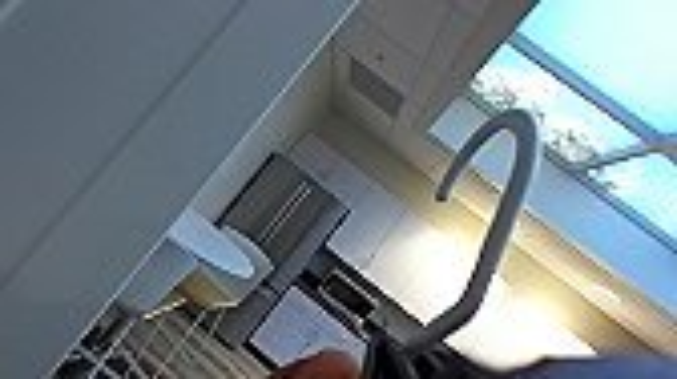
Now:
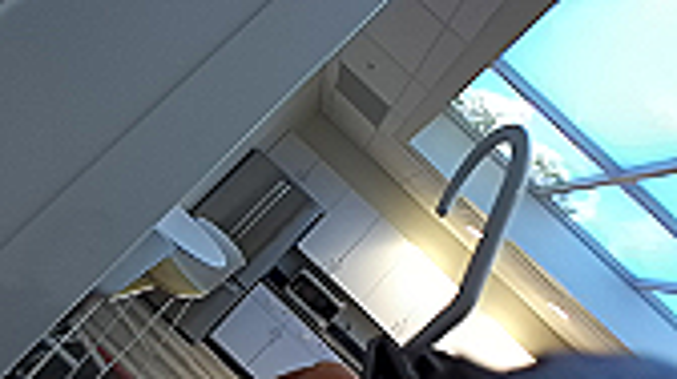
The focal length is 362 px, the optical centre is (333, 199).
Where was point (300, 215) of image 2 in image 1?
[325, 215]
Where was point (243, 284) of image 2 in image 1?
[276, 288]
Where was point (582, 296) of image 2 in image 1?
[630, 274]
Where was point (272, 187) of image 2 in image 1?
[294, 190]
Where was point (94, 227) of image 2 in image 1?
[78, 265]
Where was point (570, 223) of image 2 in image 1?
[611, 199]
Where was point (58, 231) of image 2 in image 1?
[43, 273]
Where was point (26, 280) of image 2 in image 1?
[16, 324]
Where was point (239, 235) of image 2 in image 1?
[266, 241]
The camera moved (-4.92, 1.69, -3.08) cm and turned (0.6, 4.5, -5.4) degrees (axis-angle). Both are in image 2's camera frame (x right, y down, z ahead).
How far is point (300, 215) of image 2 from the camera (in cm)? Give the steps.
Match in image 1: (325, 215)
Lens distortion: small
With the camera's turn undone = (325, 215) rotated by (-0.6, -4.5, 5.4) degrees = (295, 217)
Parallax in x = 295 - 300 = -5 px, too small to triangulate
Depth ≈ 374.8 cm
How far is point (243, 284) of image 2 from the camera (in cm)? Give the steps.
Match in image 1: (276, 288)
Lens distortion: small
With the camera's turn undone = (276, 288) rotated by (-0.6, -4.5, 5.4) degrees = (238, 286)
Parallax in x = 238 - 243 = -5 px, too small to triangulate
Depth ≈ 361.1 cm
